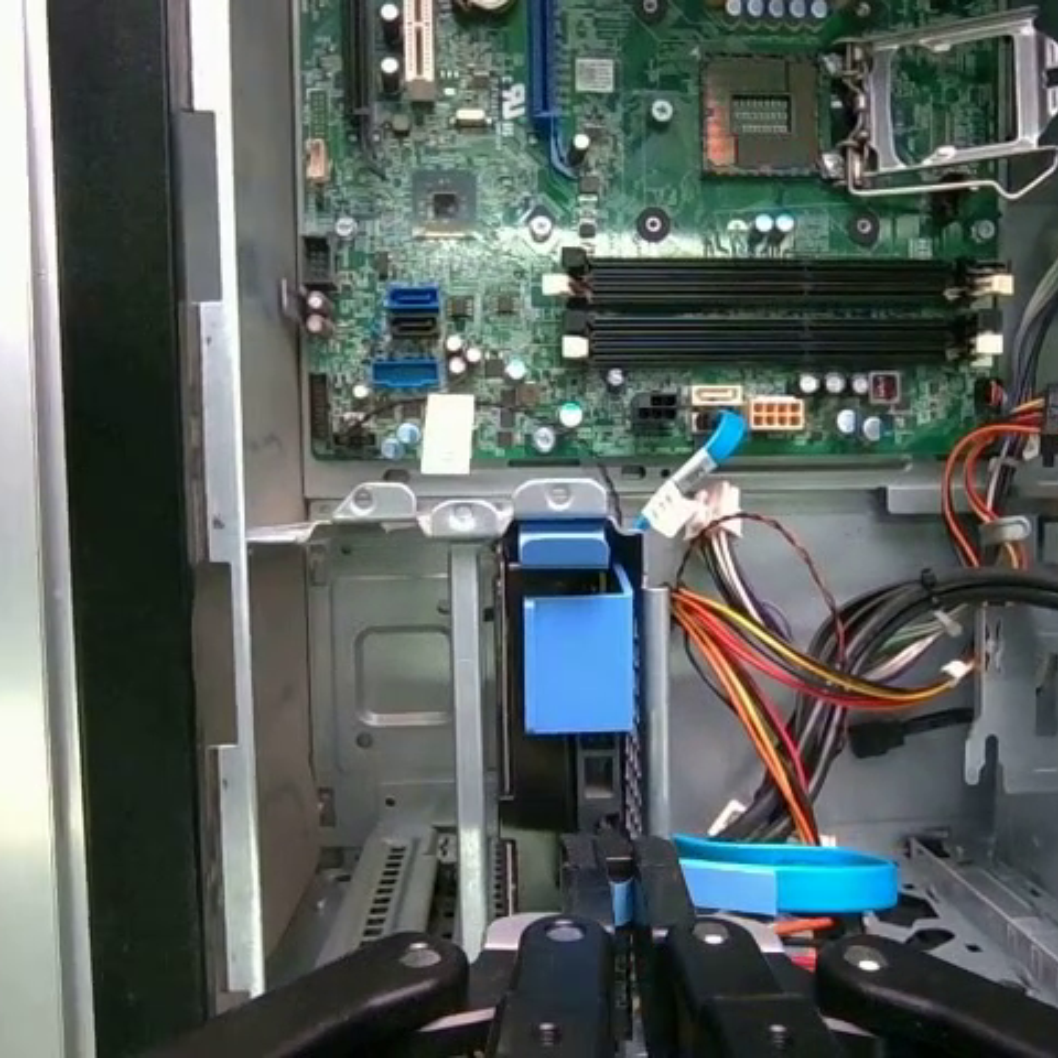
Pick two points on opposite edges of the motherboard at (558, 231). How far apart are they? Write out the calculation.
Real size ≈ 24.4 cm
Endpoints: (303, 231), (997, 231)
Size in pixels = 997 - 303 = 694 px
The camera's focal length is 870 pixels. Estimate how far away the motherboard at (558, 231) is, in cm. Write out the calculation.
Depth = focal length × real size / size in pixels = 870 × 24.4 / 694 = 30.6 cm
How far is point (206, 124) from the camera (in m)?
0.147
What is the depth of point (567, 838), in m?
0.166
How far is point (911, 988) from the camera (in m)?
0.098
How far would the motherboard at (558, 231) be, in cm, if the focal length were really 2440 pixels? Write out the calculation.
Depth = focal length × real size / size in pixels = 2440 × 24.4 / 694 = 85.8 cm
